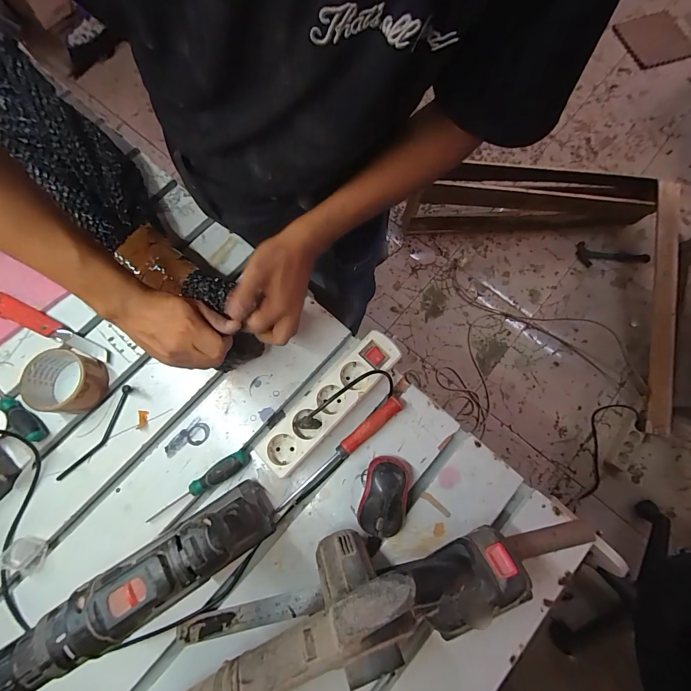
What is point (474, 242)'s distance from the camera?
1.46 metres

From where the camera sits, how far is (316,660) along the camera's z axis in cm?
31.6

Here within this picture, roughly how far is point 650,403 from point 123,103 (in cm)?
255.2

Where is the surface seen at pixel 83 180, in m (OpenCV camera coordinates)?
(-0.398, -0.251, 0.529)

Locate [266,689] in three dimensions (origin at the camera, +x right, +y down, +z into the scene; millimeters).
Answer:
(-74, 324, 328)

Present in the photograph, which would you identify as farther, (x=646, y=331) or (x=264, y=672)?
(x=646, y=331)

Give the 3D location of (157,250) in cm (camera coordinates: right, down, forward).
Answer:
(-26.9, -13.6, 49.7)

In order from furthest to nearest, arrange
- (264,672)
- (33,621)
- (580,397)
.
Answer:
(580,397) > (33,621) > (264,672)

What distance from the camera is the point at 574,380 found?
51.10 inches

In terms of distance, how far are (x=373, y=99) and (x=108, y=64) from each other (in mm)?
2172

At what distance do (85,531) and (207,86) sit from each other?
54.4 cm

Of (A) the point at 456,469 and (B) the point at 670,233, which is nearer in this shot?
(A) the point at 456,469

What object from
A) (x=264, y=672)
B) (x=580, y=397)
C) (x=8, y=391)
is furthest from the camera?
(x=580, y=397)

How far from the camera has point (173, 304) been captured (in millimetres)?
378

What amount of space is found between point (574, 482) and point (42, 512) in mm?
1423

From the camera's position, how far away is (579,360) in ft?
4.25

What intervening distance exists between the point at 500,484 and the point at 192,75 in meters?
0.55

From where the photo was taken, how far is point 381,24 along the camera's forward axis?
0.724 ft

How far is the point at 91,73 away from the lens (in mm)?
1689

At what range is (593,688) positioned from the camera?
1.05 m

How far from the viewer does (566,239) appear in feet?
4.70

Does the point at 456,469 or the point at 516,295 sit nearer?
the point at 456,469

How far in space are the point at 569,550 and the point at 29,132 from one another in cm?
97.2
